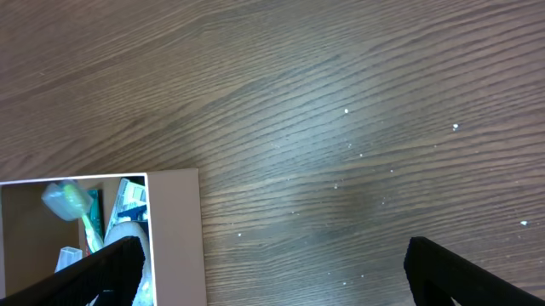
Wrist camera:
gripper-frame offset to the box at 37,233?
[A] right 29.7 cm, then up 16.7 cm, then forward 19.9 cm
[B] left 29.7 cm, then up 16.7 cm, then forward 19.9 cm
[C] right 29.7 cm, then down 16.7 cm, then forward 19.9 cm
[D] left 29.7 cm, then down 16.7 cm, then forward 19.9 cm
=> [D]
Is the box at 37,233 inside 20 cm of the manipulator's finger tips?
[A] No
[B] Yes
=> [A]
